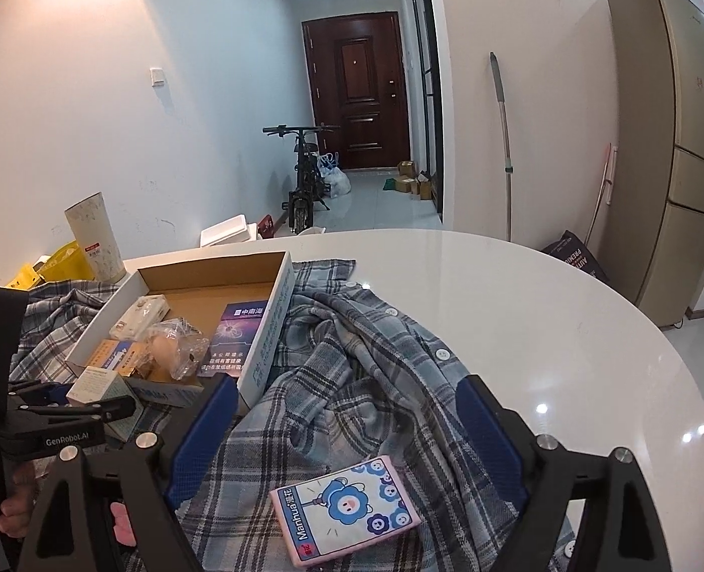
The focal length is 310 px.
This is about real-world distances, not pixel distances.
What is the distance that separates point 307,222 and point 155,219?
3.410 feet

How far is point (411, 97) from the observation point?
310.4 cm

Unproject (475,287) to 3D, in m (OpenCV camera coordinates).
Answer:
(0.147, 0.001, 0.346)

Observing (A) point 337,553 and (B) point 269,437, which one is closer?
(A) point 337,553

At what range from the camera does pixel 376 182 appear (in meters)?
3.408

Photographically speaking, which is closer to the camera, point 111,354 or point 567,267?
point 111,354

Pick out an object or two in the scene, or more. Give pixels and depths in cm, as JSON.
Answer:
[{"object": "plaid shirt", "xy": [371, 360], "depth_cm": 23.1}, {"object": "pink card pack", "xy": [345, 508], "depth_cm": 13.4}, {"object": "bench", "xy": [571, 309], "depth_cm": 29.2}]

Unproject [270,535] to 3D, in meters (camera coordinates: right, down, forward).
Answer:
(-0.048, 0.148, 0.134)

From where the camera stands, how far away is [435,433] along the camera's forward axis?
167 mm

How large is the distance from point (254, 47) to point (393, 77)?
203.9cm

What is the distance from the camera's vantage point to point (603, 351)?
0.763 feet

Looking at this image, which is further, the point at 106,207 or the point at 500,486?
the point at 106,207

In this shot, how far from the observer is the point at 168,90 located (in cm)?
103.8

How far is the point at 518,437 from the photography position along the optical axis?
6.9cm

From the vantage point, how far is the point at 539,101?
103.6cm

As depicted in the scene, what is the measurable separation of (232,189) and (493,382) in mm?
1880

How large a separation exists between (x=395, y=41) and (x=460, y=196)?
9.969ft

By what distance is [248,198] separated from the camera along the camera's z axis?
1980 millimetres
